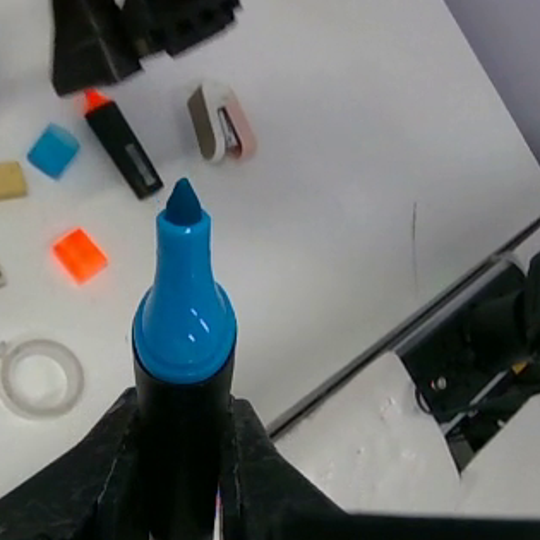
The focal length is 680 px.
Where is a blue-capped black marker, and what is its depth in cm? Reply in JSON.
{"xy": [186, 321], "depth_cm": 10.3}
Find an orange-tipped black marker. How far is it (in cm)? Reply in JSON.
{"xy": [105, 119], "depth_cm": 49.0}
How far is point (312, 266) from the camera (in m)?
0.57
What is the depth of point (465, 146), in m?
0.70
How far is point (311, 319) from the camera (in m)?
0.55
